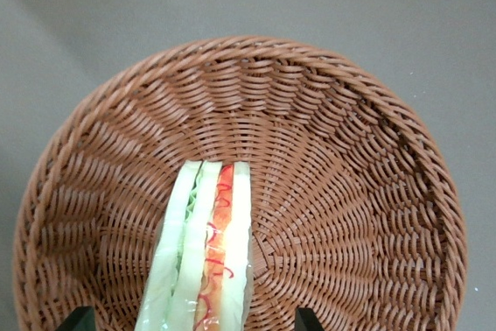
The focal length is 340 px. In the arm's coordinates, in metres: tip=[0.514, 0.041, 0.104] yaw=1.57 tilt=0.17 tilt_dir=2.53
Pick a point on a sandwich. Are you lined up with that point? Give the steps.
Sandwich: at (199, 282)
Spot straight below the gripper: (197, 312)
Gap right in the image ≈ 0.001 m
Gap up in the image ≈ 0.013 m
Image right, in the arm's axes = (cos(yaw), sin(yaw)) = (cos(1.57), sin(1.57)) = (0.001, 1.000)
Image up, in the arm's axes = (-sin(yaw), cos(yaw)) = (-1.000, 0.001)
Move = gap right · image right + gap up · image up = 0.001 · (0.001, 1.000) + 0.013 · (-1.000, 0.001) = (-0.013, 0.001) m
Goal = tip + move = (0.514, 0.041) + (-0.013, 0.001) = (0.501, 0.042) m
Distance to move = √((-0.013)² + 0.001²) = 0.013 m
Lined up (within 0.02 m)? 0.013 < 0.02, so yes
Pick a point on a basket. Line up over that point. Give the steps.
Basket: at (352, 172)
Spot straight below the gripper: (197, 312)
Gap right in the image ≈ 0.124 m
Gap up in the image ≈ 0.072 m
Image right, in the arm's axes = (cos(yaw), sin(yaw)) = (cos(1.57), sin(1.57)) = (0.001, 1.000)
Image up, in the arm's axes = (-sin(yaw), cos(yaw)) = (-1.000, 0.001)
Move = gap right · image right + gap up · image up = 0.124 · (0.001, 1.000) + 0.072 · (-1.000, 0.001) = (-0.072, 0.124) m
Goal = tip + move = (0.514, 0.041) + (-0.072, 0.124) = (0.442, 0.165) m
Distance to move = √((-0.072)² + 0.124²) = 0.143 m
Already lined up (within 0.02 m)? 0.143 ≥ 0.02, so no
